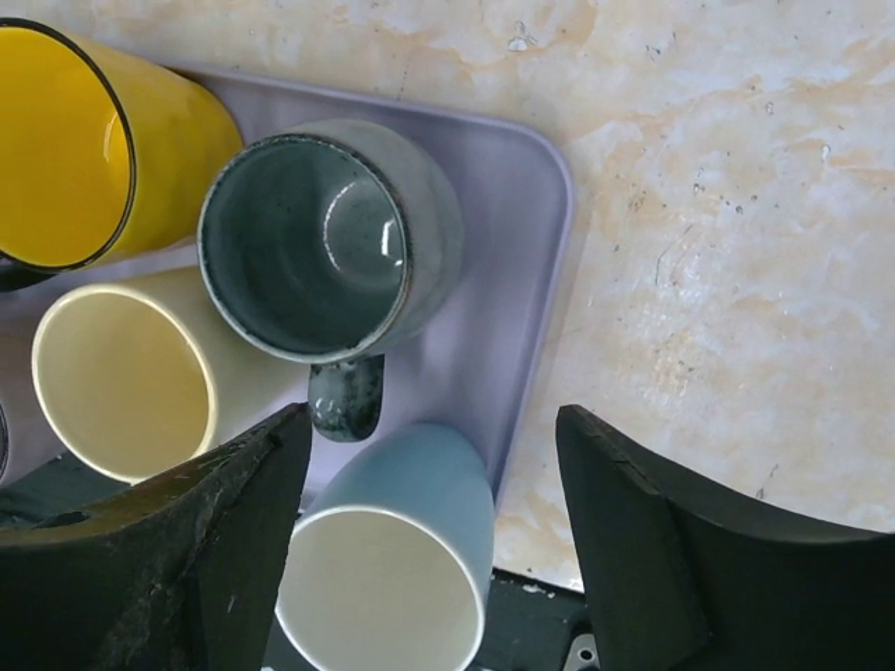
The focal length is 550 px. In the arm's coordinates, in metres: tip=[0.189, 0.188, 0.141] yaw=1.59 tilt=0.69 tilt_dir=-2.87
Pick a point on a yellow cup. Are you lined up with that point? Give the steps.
Yellow cup: at (144, 167)
Where the gripper would land if lowered vertically: (487, 329)
Gap right in the picture ≈ -0.116 m
Gap up in the picture ≈ 0.070 m
Picture right, in the arm's axes = (cos(yaw), sin(yaw)) = (cos(1.59), sin(1.59)) = (-0.019, 1.000)
Picture up, in the arm's axes = (-sin(yaw), cos(yaw)) = (-1.000, -0.019)
Move = gap right × picture right + gap up × picture up = -0.116 × (-0.019, 1.000) + 0.070 × (-1.000, -0.019) = (-0.068, -0.117) m
Target = tip + move = (0.189, 0.188) + (-0.068, -0.117) = (0.121, 0.071) m
Length of the move = √((-0.068)² + (-0.117)²) = 0.135 m
Lined up (within 0.02 m)? 0.135 ≥ 0.02, so no
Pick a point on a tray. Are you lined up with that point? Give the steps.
Tray: at (464, 373)
Where the gripper would land if lowered vertically: (487, 329)
Gap right in the picture ≈ -0.010 m
Gap up in the picture ≈ -0.024 m
Picture right, in the arm's axes = (cos(yaw), sin(yaw)) = (cos(1.59), sin(1.59)) = (-0.019, 1.000)
Picture up, in the arm's axes = (-sin(yaw), cos(yaw)) = (-1.000, -0.019)
Move = gap right × picture right + gap up × picture up = -0.010 × (-0.019, 1.000) + (-0.024) × (-1.000, -0.019) = (0.024, -0.010) m
Target = tip + move = (0.189, 0.188) + (0.024, -0.010) = (0.213, 0.178) m
Length of the move = √(0.024² + (-0.010)²) = 0.026 m
Lined up (within 0.02 m)? 0.026 ≥ 0.02, so no
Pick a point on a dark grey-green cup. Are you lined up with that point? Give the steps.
Dark grey-green cup: at (330, 224)
Where the gripper would land if lowered vertically: (487, 329)
Gap right in the picture ≈ -0.076 m
Gap up in the picture ≈ 0.050 m
Picture right, in the arm's axes = (cos(yaw), sin(yaw)) = (cos(1.59), sin(1.59)) = (-0.019, 1.000)
Picture up, in the arm's axes = (-sin(yaw), cos(yaw)) = (-1.000, -0.019)
Move = gap right × picture right + gap up × picture up = -0.076 × (-0.019, 1.000) + 0.050 × (-1.000, -0.019) = (-0.049, -0.077) m
Target = tip + move = (0.189, 0.188) + (-0.049, -0.077) = (0.140, 0.111) m
Length of the move = √((-0.049)² + (-0.077)²) = 0.091 m
Lined up (within 0.02 m)? 0.091 ≥ 0.02, so no
